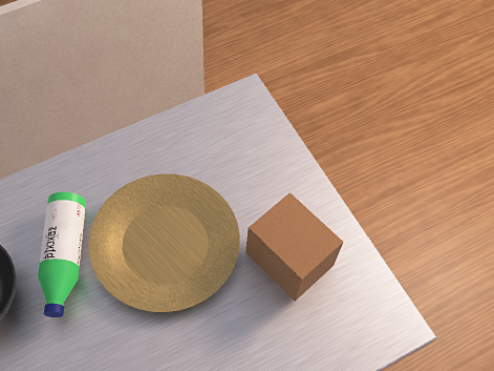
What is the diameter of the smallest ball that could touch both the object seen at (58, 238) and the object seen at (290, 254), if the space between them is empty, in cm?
27.1
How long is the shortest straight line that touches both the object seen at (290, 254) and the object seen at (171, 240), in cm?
1.1
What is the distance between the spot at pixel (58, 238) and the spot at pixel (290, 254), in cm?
36.9
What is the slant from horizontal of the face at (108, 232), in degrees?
21
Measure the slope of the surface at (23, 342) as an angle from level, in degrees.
0
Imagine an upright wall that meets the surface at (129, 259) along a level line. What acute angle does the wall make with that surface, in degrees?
88
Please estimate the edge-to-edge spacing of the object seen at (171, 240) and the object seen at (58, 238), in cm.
1.1
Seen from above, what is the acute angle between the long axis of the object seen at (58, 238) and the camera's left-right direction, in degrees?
89
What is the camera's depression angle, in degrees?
61
